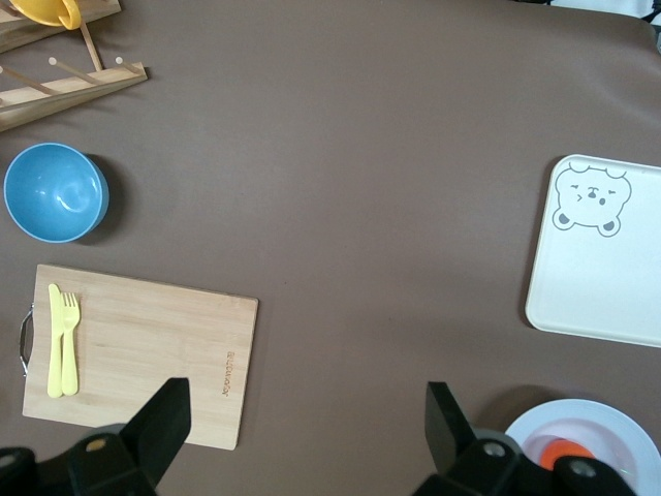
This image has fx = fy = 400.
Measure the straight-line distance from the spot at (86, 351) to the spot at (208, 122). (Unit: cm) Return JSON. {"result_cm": 39.1}
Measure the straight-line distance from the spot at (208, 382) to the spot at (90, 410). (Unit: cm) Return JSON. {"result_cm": 18.9}
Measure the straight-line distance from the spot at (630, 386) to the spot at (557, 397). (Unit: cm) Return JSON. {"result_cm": 11.7}
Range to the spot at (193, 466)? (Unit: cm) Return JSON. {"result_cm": 62.6}
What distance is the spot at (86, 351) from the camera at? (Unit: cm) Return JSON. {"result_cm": 60.0}
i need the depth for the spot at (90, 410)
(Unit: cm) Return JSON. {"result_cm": 60.9}
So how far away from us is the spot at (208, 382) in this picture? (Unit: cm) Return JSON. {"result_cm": 60.5}
